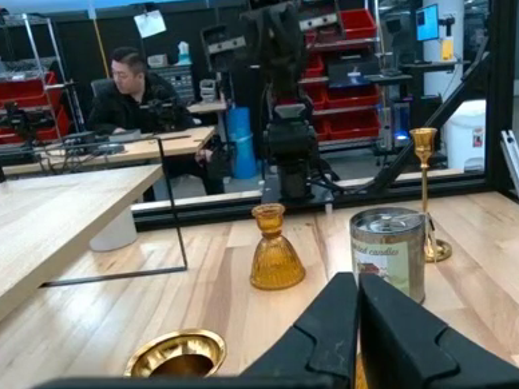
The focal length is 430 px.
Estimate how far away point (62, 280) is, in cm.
59.1
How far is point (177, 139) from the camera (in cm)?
233.9
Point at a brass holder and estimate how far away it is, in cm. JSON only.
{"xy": [438, 247], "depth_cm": 56.2}
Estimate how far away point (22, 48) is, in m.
4.24
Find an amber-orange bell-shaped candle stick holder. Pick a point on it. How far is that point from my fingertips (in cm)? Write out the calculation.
Where the fingertips would meet: at (357, 296), depth ≈ 11.0 cm
Amber-orange bell-shaped candle stick holder: at (277, 265), depth ≈ 51.1 cm
Ahead = object depth − fingertip depth = 51.1 − 11.0 = 40.1 cm
Right of the fingertips ≈ -5.7 cm
Down from the fingertips ≈ 3.3 cm
Total distance = √(ahead² + right² + down²) = √(40.1² + (-5.7)² + 3.3²) = 40.6 cm
